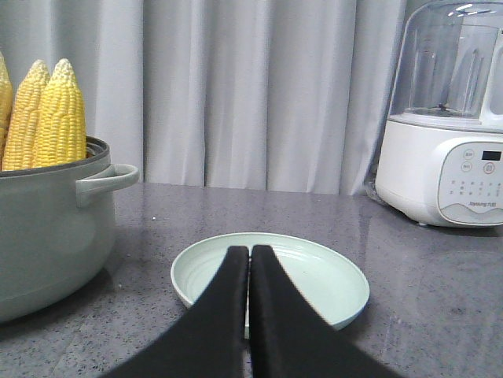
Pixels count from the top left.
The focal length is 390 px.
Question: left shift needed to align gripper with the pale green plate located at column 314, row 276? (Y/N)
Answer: N.

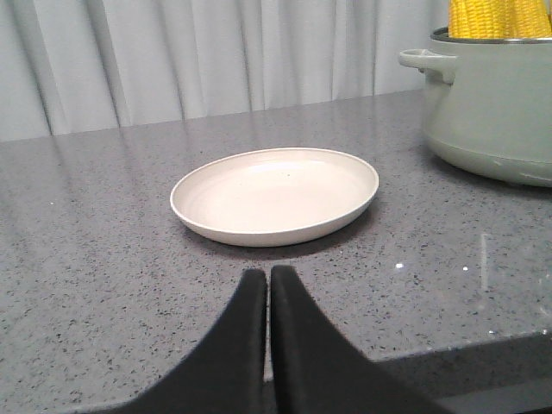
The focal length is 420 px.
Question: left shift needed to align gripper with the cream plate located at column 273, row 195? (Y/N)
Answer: N.

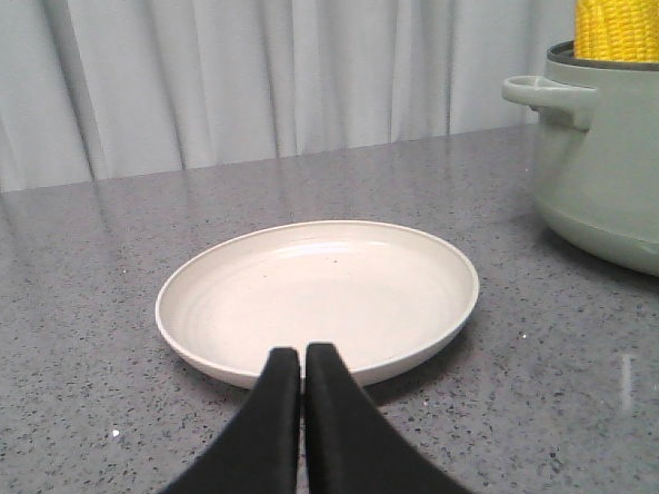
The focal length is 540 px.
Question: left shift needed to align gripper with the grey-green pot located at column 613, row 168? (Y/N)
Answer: N.

